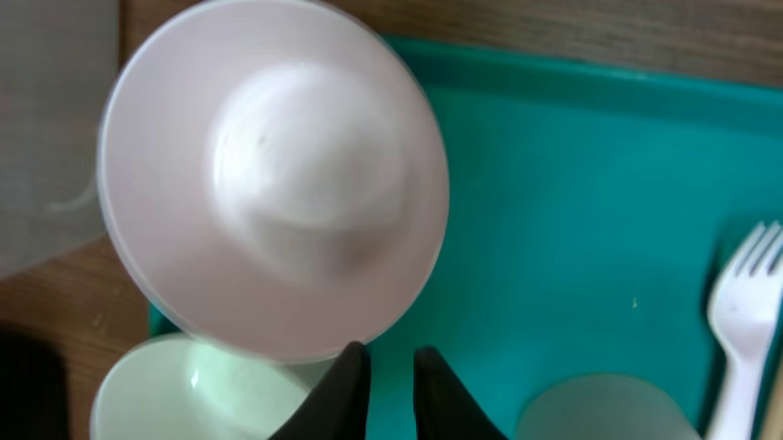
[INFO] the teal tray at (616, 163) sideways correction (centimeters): 9 right
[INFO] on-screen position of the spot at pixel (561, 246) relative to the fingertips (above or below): above
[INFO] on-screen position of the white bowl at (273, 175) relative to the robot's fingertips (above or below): above
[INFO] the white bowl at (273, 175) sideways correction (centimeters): 5 left
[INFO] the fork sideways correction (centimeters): 14 right
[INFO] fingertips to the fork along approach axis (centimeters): 5
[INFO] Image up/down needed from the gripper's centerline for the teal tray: up
